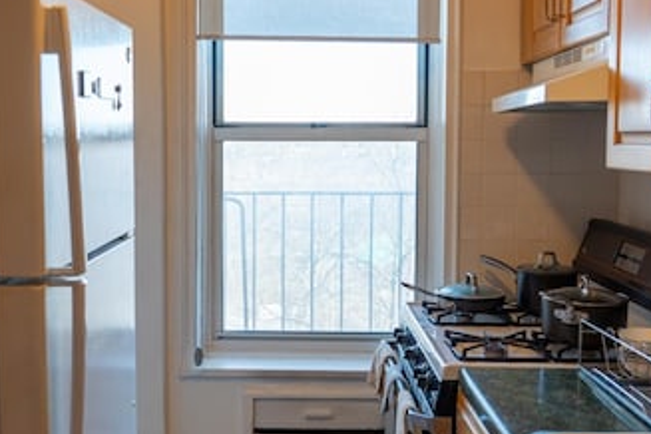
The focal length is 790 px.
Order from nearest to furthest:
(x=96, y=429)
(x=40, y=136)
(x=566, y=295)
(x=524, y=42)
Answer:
(x=40, y=136), (x=96, y=429), (x=566, y=295), (x=524, y=42)

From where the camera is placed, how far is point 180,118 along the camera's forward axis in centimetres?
261

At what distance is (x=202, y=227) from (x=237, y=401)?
614mm

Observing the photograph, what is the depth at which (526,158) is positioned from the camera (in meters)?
2.68

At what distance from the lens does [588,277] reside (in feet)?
8.12

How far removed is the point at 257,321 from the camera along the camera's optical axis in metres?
2.90

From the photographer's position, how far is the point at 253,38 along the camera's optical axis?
2.66 metres

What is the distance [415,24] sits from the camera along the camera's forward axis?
270 cm

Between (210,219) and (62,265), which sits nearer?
(62,265)

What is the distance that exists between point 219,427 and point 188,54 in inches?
50.6

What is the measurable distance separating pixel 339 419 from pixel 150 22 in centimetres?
148

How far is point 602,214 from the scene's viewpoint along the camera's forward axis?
2.70 metres

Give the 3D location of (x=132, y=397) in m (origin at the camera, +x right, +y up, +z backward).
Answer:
(-0.47, -0.43, -1.87)

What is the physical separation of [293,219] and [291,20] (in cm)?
71

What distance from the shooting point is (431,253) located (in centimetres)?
285

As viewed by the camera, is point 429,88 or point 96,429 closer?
point 96,429

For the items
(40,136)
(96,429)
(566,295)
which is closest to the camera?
(40,136)

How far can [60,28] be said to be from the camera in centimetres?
126

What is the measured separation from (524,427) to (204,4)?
176 centimetres

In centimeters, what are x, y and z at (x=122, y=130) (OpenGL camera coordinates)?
(-47, 20, -179)

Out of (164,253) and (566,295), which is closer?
(566,295)

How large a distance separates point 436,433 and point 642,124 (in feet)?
2.75

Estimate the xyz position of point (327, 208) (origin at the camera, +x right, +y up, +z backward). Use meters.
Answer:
(0.00, 0.03, -2.88)
